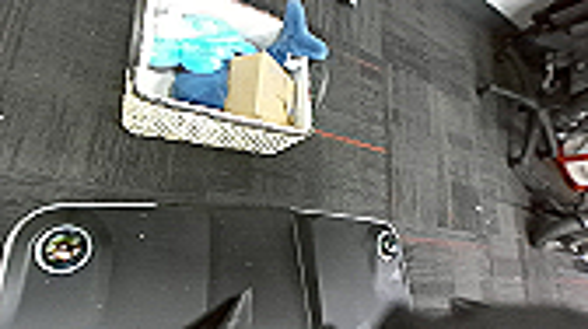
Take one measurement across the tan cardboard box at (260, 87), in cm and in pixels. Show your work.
Actual size ≈ 13.4 cm
Edges: (257, 118), (265, 55)
Apparent size = √((265 - 257)² + (118 - 55)²) = 64 px
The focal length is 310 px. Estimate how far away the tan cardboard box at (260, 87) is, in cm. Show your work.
Distance from the camera = focal length × actual size / apparent size = 310 × 13.4 / 64 = 64.9 cm
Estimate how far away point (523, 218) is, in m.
1.583
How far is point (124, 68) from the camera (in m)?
0.704
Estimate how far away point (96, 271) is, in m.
0.381
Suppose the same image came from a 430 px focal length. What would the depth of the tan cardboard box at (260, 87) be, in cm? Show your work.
Distance from the camera = focal length × actual size / apparent size = 430 × 13.4 / 64 = 90.0 cm
